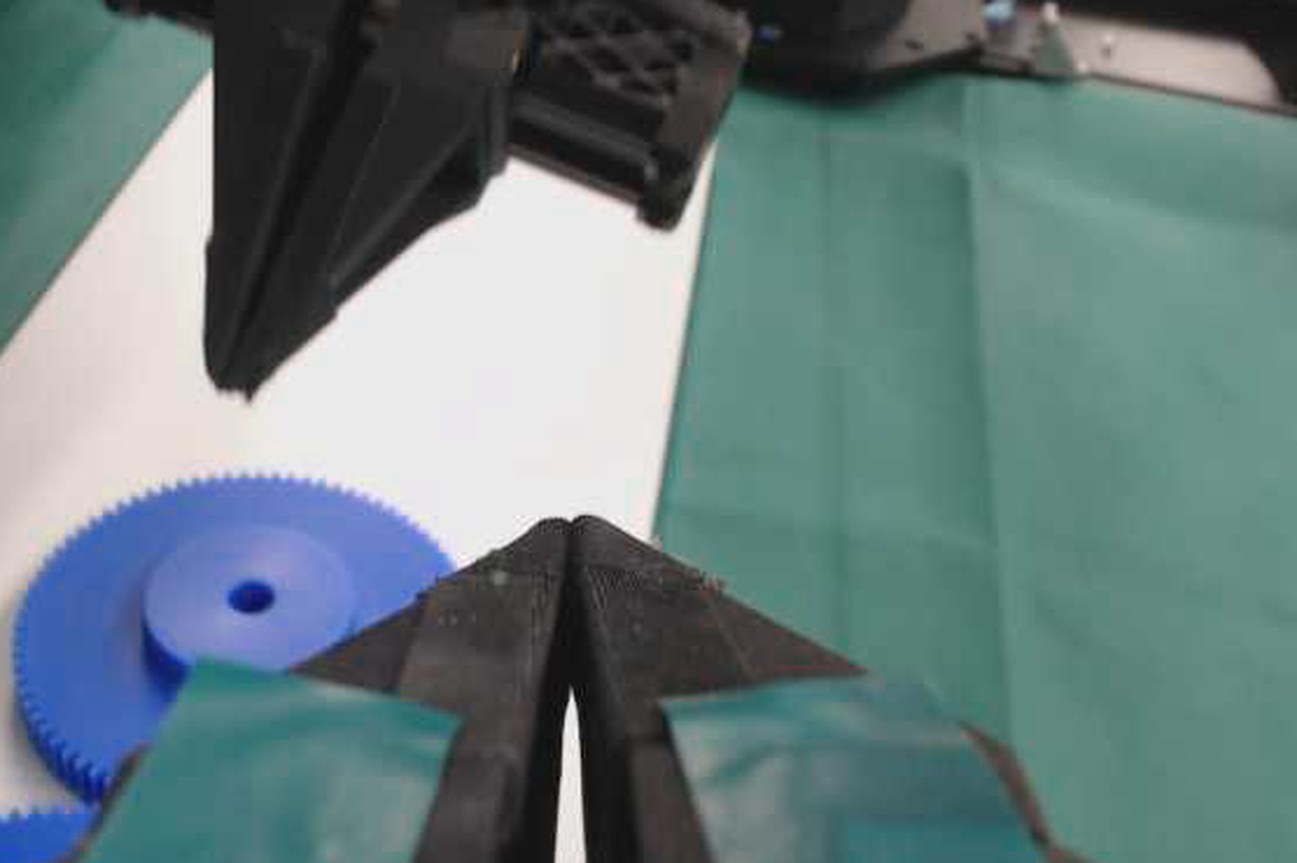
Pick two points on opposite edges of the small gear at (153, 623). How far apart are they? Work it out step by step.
Real size ≈ 11.0 cm
Edge pixels: (19, 708), (357, 495)
Apparent size = √((357 - 19)² + (708 - 495)²) = 400 px
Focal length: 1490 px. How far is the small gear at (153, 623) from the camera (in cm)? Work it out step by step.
Distance = focal length × real size / apparent size = 1490 × 11.0 / 400 = 41.0 cm
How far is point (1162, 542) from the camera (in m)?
0.479
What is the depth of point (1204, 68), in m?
0.786
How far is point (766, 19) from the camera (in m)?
0.718
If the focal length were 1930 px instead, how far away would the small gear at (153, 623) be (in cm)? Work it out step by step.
Distance = focal length × real size / apparent size = 1930 × 11.0 / 400 = 53.1 cm
